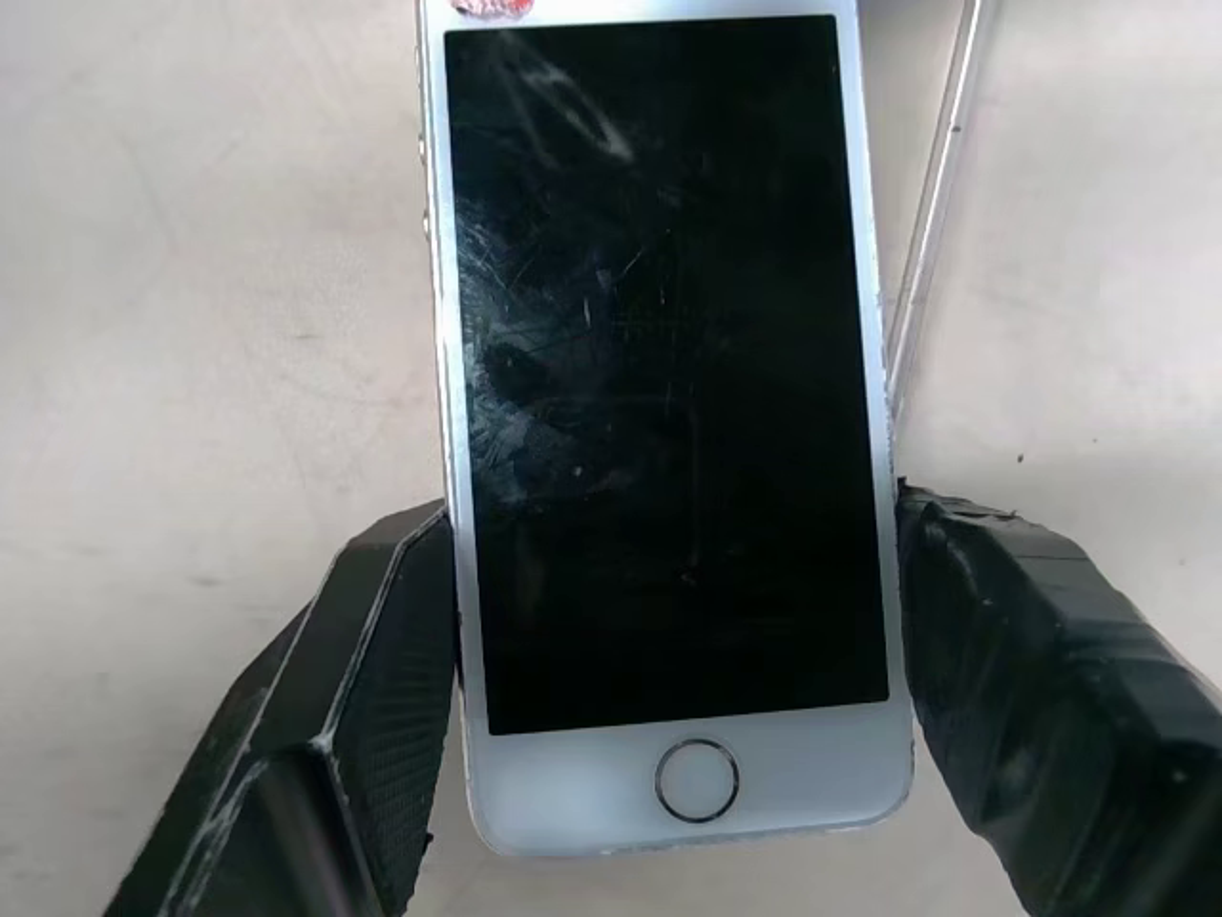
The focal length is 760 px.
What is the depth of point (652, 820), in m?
0.086
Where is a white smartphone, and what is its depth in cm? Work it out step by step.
Position in the image: (659, 323)
Opposite edges: (446, 431), (884, 402)
Size in pixels = sqrt((884 - 446)^2 + (431 - 402)^2) = 439 px
True size ≈ 5.2 cm
Distance = focal length * true size / size in pixels = 760 * 5.2 / 439 = 9.0 cm
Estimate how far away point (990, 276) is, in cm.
11.2
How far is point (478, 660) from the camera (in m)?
0.087
